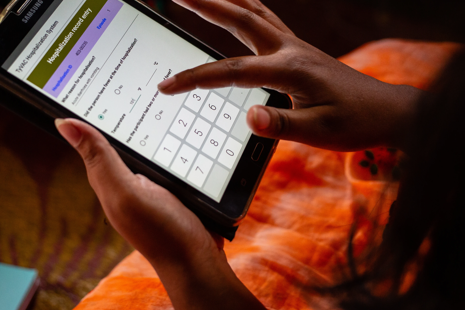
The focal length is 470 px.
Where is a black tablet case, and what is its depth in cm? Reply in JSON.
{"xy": [46, 123], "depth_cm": 26.8}
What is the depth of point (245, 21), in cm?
27.2
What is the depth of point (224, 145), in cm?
29.3
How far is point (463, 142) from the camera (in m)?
0.198
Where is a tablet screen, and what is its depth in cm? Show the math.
Position in the image: (127, 79)
Endpoints: (23, 5), (238, 158)
Size in pixels = √((238 − 23)² + (158 − 5)²) = 264 px
Real size ≈ 16.2 cm
Depth = focal length × real size ÷ size in pixels = 470 × 16.2 ÷ 264 = 28.8 cm
